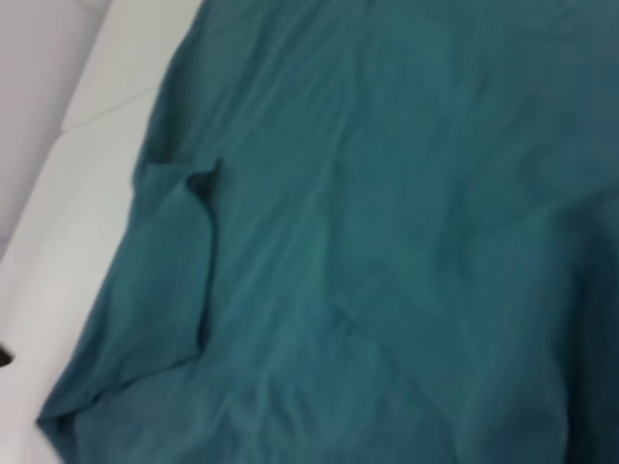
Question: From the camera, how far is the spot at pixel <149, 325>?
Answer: 452 millimeters

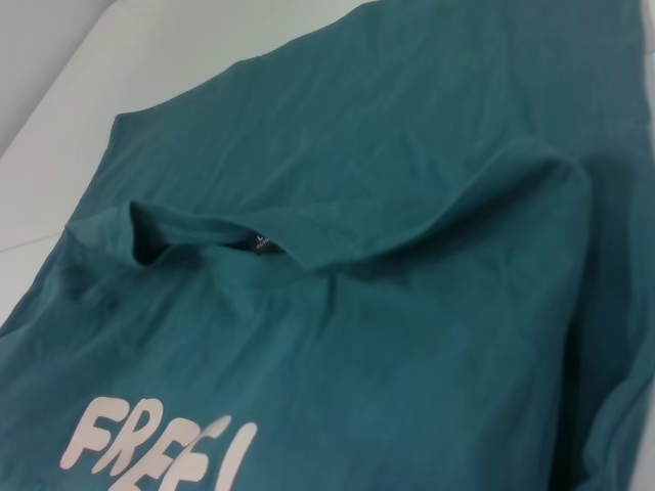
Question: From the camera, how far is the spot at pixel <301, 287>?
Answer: 368 millimeters

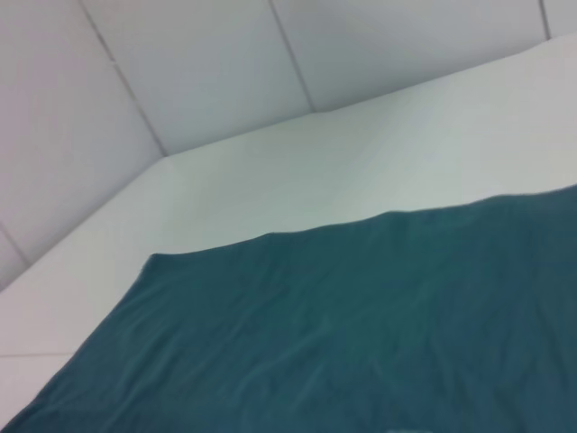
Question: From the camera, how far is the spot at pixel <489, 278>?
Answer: 412 millimeters

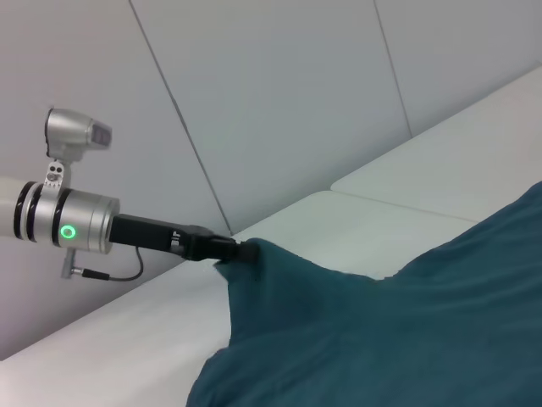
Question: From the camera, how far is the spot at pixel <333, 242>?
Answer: 661 millimeters

